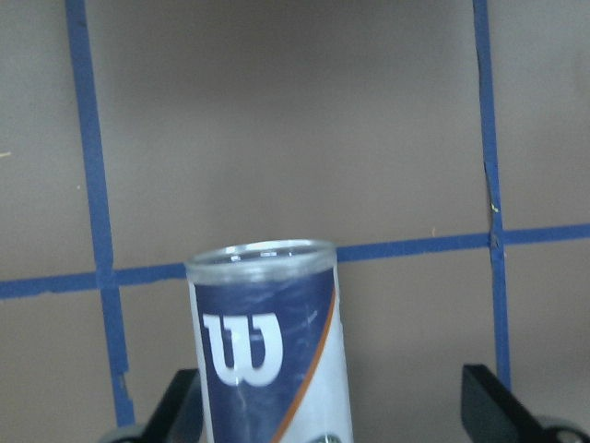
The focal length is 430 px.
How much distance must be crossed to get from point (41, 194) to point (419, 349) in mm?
239

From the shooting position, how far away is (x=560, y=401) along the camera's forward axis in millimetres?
292

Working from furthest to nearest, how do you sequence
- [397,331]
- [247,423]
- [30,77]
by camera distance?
[397,331] > [30,77] > [247,423]

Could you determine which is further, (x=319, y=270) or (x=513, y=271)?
(x=513, y=271)

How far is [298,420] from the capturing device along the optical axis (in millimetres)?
180

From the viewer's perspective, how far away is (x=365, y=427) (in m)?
0.269

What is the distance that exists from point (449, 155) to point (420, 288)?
85mm

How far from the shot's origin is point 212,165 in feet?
0.801

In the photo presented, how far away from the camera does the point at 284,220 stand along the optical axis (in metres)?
0.253

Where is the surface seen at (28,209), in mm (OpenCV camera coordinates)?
(-144, -7, 229)

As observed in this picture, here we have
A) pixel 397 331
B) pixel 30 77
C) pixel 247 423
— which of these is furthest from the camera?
pixel 397 331

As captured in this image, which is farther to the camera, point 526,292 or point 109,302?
point 526,292

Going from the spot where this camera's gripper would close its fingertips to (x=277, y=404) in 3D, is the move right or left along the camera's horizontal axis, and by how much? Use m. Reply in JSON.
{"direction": "left", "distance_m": 0.020}

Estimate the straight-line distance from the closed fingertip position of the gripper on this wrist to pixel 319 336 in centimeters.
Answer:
2.4

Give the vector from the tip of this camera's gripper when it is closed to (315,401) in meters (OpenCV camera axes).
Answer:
(-0.004, 0.019, 0.022)

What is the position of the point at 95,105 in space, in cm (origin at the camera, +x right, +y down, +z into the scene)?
(-10.9, -6.4, 23.2)

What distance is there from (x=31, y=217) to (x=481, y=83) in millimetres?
276

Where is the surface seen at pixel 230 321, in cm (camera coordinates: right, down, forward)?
(-2.7, 4.1, 17.6)

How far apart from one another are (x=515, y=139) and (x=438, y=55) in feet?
0.243

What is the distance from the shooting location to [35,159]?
228mm

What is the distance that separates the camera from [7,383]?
0.232 metres

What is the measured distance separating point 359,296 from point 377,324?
0.071ft

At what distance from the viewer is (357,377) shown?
0.266 m

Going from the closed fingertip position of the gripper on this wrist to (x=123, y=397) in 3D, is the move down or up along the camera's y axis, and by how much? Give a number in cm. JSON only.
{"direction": "down", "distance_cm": 4.1}

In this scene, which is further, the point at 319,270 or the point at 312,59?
the point at 312,59

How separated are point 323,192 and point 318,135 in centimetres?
3.4

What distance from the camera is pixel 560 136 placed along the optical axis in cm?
28.1
